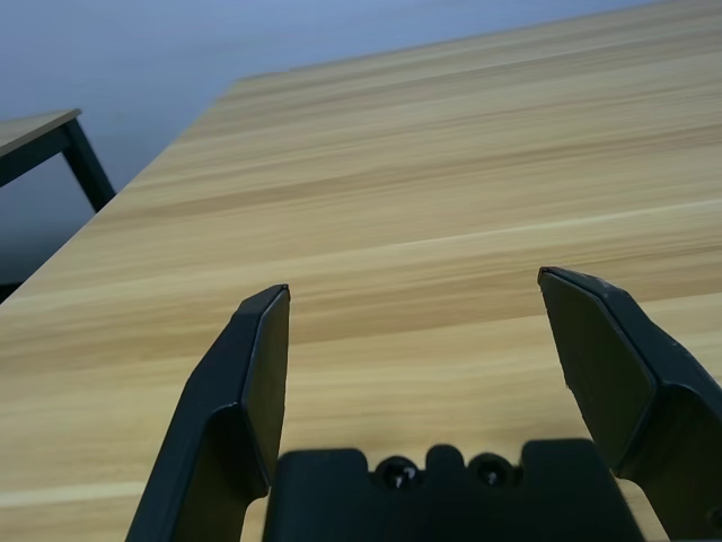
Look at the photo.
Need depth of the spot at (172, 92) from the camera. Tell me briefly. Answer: The spot at (172, 92) lies at roughly 32.4 inches from the camera.
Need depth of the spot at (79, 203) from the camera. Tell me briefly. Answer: The spot at (79, 203) lies at roughly 39.5 inches from the camera.
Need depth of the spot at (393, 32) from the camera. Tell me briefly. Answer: The spot at (393, 32) lies at roughly 28.3 inches from the camera.
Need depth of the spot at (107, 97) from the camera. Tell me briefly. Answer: The spot at (107, 97) lies at roughly 33.2 inches from the camera.
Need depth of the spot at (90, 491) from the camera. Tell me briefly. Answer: The spot at (90, 491) lies at roughly 6.6 inches from the camera.
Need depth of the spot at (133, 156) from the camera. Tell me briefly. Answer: The spot at (133, 156) lies at roughly 35.7 inches from the camera.
